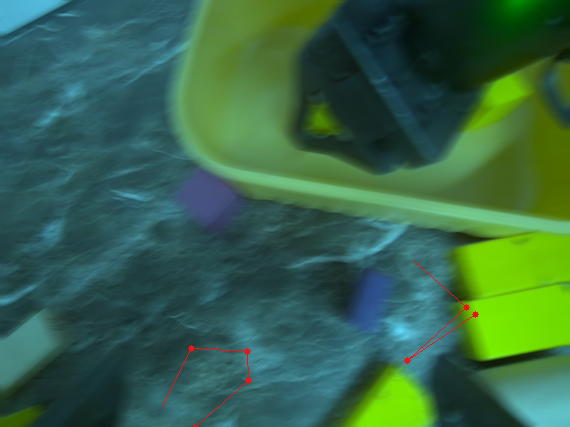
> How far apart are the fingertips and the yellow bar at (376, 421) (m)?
~0.105 m
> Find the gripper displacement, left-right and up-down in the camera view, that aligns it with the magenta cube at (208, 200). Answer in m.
left: 0.042 m, up: 0.003 m
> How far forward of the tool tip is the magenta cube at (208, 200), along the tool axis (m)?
~0.104 m
